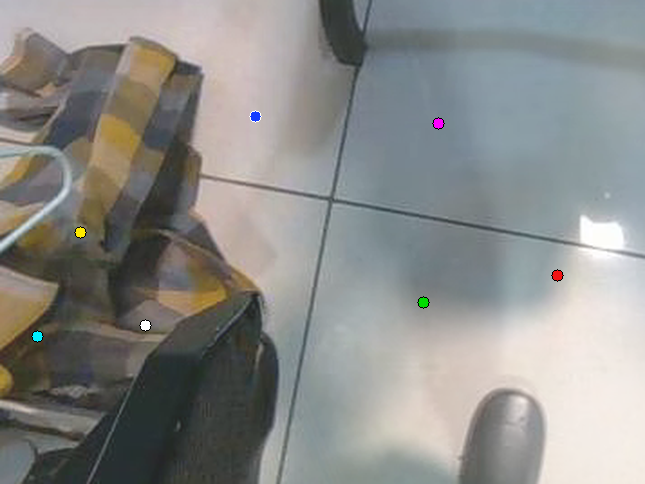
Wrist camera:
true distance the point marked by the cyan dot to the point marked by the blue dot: 30.1 cm
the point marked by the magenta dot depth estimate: 68.0 cm
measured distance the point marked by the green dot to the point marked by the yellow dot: 30.4 cm
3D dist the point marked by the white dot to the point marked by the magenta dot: 31.4 cm
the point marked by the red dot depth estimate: 64.9 cm
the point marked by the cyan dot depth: 52.0 cm
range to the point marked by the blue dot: 72.1 cm
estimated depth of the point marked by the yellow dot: 53.5 cm
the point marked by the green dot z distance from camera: 67.7 cm
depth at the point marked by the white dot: 61.9 cm
